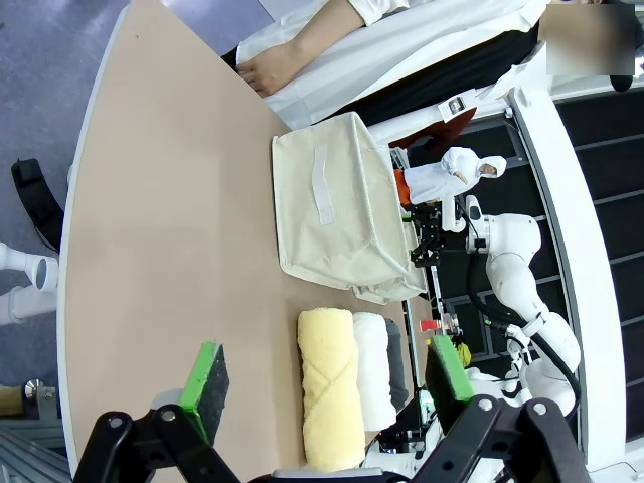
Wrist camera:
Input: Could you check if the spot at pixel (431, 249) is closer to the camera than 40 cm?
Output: No
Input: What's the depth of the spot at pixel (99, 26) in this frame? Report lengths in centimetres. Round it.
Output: ~118 cm
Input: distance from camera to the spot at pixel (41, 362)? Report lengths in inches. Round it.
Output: ~32 in
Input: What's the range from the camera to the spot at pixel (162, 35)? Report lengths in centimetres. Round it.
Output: ~33 cm
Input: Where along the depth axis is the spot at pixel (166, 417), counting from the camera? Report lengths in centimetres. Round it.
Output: ~9 cm
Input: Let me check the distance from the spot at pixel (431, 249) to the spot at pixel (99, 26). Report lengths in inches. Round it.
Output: ~63 in
